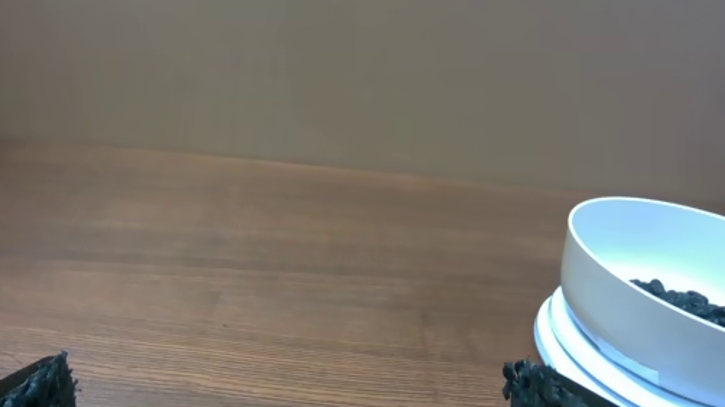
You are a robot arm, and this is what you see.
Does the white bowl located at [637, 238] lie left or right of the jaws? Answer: Right
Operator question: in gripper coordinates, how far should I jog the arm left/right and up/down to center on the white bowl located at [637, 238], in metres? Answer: 0.259 m to the right, 0.100 m down
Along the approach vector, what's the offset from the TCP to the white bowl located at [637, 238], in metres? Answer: 0.246 m
